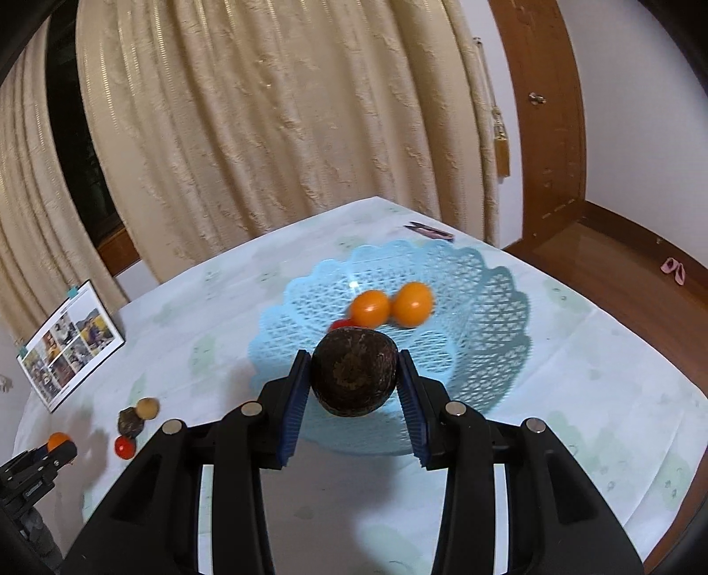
Between pixel (353, 357) and pixel (325, 499), the lens is nearest to pixel (353, 357).
From the viewpoint of this photo, pixel (457, 495) is 0.044 m away.
The camera is separated from pixel (416, 420) by 0.080 m.
The range from the camera to pixel (450, 124) is 0.704 m.
In this photo, of pixel (257, 133) and pixel (475, 305), the more distant one is pixel (257, 133).
Pixel (450, 124) and pixel (475, 305) sit about 0.754 m from each other.
The vector from pixel (457, 495) to pixel (353, 357) has a length of 0.072 m.
